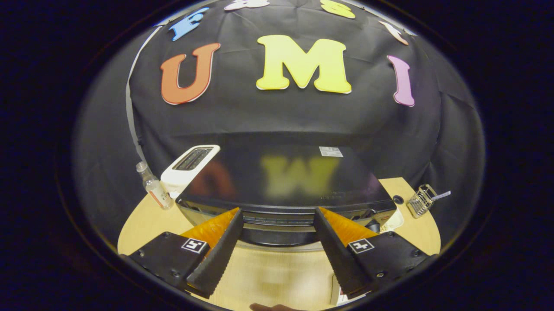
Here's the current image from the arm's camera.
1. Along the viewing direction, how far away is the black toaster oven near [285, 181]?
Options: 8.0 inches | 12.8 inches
8.0 inches
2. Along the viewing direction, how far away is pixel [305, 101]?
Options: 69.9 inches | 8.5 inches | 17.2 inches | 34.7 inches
17.2 inches
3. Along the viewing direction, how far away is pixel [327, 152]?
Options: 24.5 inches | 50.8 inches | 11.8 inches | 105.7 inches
11.8 inches
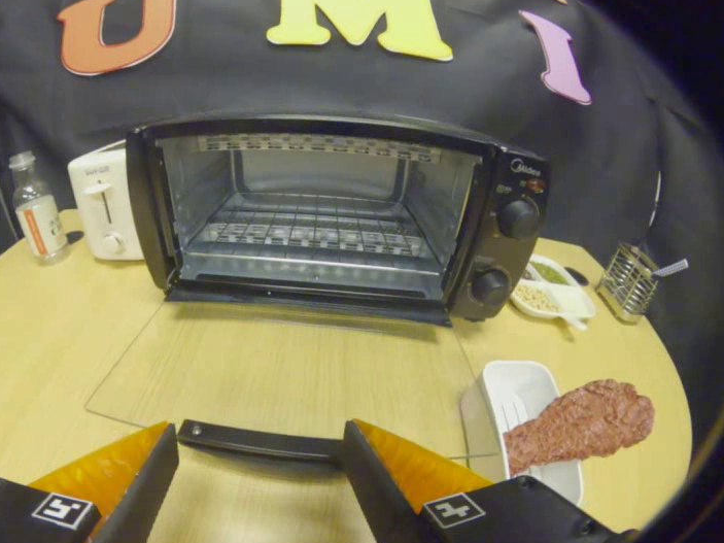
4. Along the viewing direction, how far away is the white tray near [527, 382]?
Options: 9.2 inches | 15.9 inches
9.2 inches
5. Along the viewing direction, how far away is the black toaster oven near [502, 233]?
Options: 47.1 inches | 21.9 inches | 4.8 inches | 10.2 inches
10.2 inches
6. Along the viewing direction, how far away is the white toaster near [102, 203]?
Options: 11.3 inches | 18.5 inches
11.3 inches
